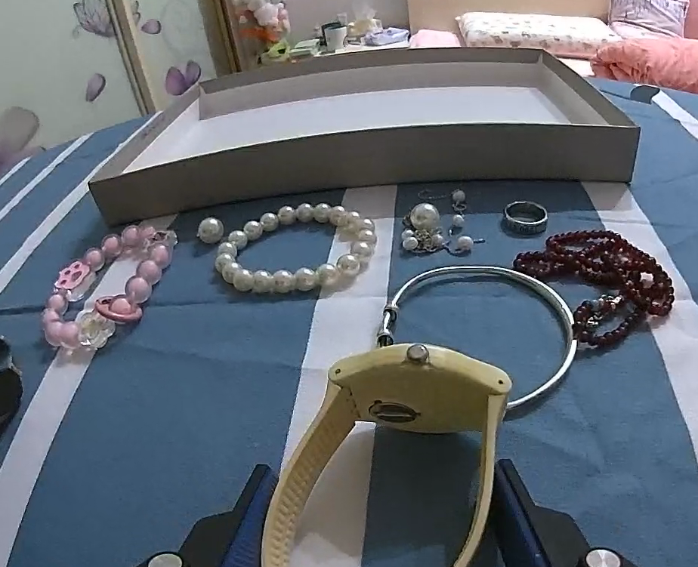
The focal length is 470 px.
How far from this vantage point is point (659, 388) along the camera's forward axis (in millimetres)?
129

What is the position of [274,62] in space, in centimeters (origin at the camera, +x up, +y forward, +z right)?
(103.4, 197.7, -35.4)

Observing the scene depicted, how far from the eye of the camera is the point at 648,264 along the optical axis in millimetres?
165

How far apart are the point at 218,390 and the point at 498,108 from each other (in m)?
0.29

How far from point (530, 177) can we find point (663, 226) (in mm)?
77

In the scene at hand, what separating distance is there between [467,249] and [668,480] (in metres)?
0.12

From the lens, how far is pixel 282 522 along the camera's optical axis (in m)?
0.10

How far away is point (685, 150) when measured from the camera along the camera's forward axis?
265 millimetres

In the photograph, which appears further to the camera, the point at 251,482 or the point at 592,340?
the point at 592,340

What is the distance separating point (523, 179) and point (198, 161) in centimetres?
17.8

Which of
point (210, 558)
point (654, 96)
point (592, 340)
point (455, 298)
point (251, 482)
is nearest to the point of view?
point (210, 558)

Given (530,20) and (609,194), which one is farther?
(530,20)

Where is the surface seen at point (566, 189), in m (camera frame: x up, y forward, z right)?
(0.054, 0.229, 0.115)

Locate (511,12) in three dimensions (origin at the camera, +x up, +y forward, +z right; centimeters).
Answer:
(127.9, 179.1, 70.1)

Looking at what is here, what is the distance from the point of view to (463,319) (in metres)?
0.17

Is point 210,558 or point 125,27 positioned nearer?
point 210,558

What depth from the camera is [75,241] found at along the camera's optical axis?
0.920ft

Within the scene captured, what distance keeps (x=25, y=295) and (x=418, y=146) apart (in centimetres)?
25.0

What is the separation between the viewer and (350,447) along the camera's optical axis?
134 mm

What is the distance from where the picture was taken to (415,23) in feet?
6.27

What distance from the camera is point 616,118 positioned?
236mm

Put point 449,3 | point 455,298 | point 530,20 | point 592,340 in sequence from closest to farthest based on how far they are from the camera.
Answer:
1. point 592,340
2. point 455,298
3. point 530,20
4. point 449,3

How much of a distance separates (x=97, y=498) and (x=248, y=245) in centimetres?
13.8
